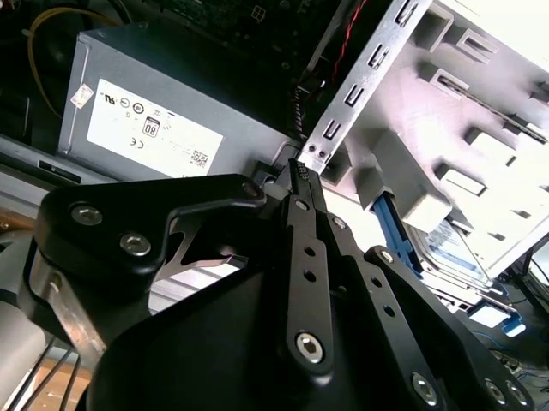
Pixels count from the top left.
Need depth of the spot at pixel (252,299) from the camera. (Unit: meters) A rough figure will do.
0.08m or so.

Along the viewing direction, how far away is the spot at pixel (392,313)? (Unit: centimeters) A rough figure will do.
The depth is 8cm.

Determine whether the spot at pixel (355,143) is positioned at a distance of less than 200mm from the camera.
No.

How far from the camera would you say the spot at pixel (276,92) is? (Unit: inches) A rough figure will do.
About 11in from the camera.

